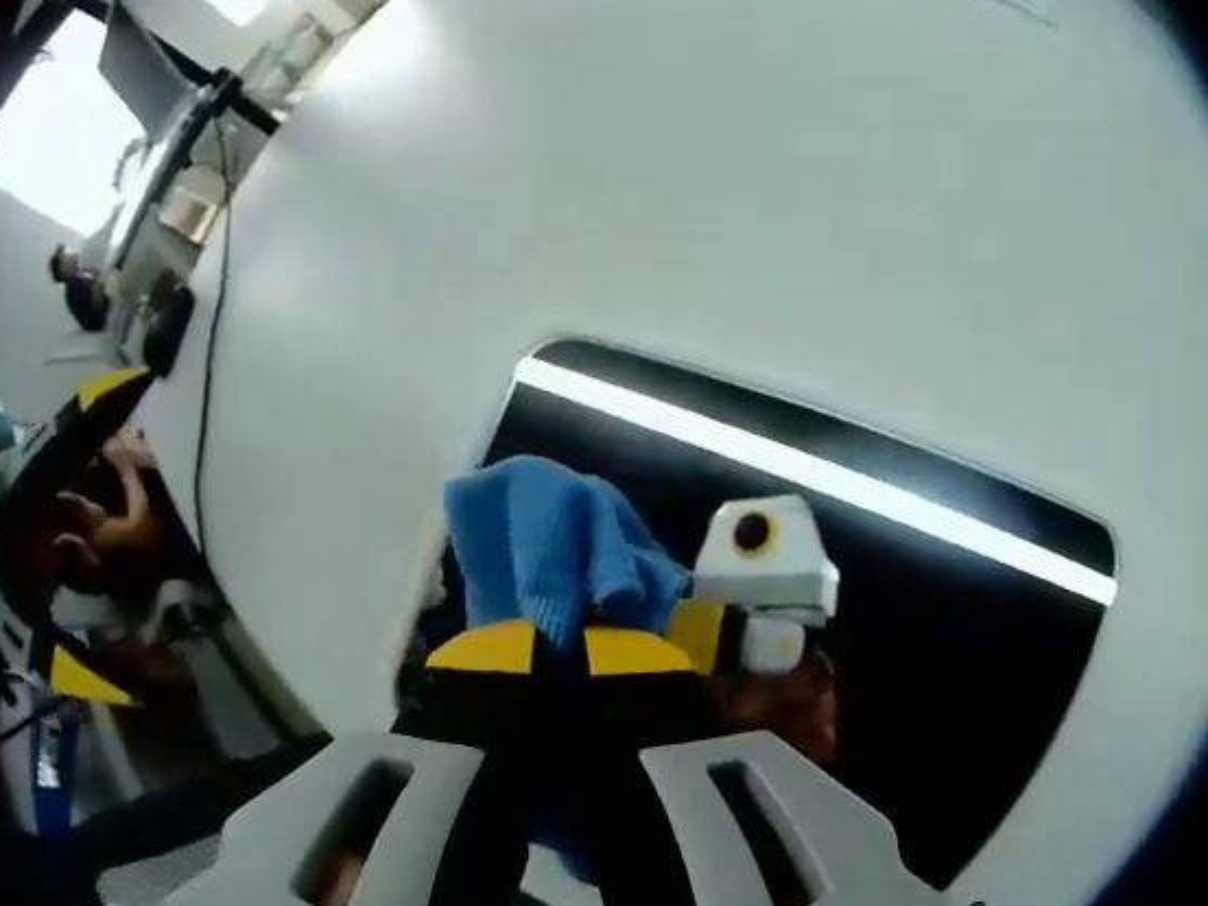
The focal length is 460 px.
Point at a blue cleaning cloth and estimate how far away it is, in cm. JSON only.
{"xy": [549, 540], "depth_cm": 10.9}
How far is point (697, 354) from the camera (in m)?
0.138
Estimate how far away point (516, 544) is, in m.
0.113
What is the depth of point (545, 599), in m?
0.101
